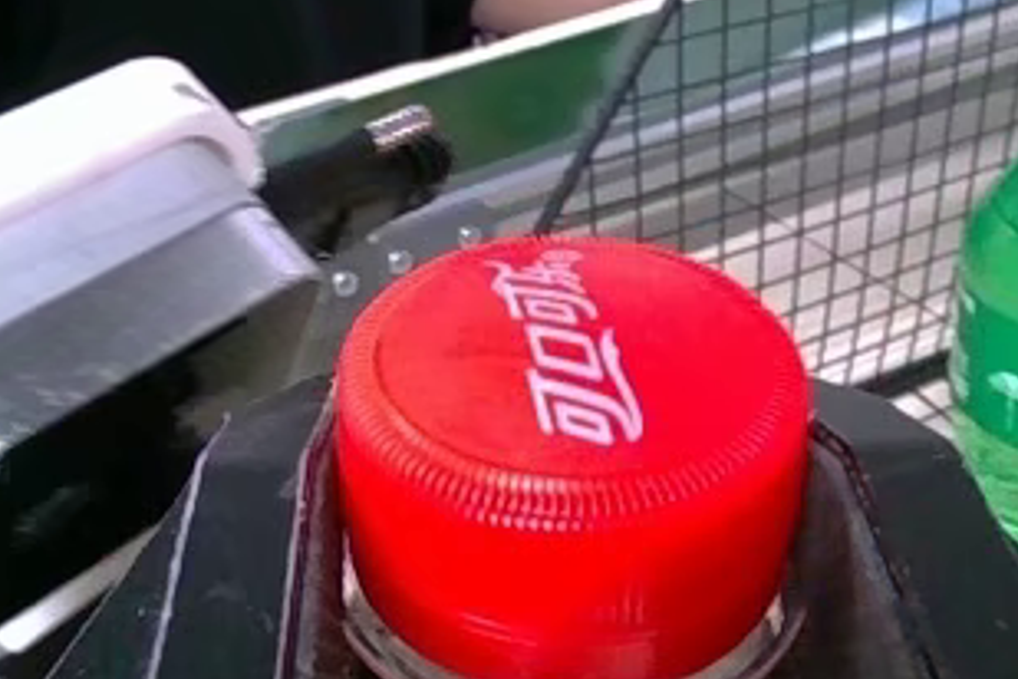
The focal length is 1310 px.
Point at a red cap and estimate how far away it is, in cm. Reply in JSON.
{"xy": [571, 440], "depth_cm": 7.4}
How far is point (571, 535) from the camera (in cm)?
7.2
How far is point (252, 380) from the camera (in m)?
0.114
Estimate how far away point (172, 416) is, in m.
0.109
